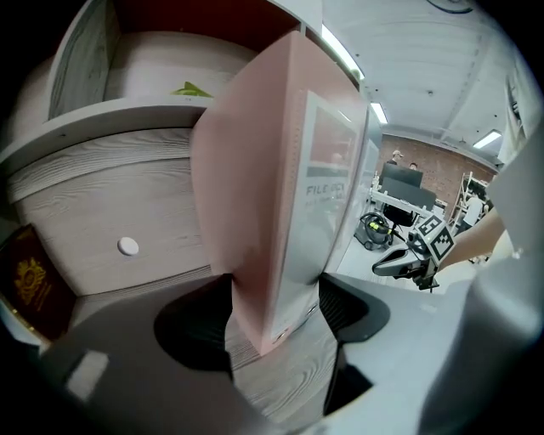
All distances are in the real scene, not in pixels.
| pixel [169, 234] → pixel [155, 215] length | 53 millimeters |
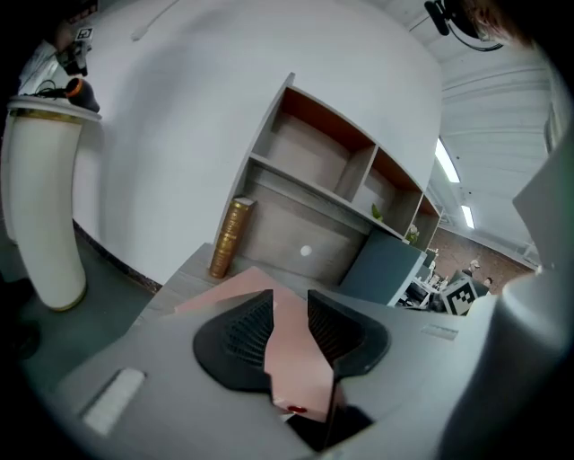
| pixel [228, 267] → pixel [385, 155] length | 594 millimeters |
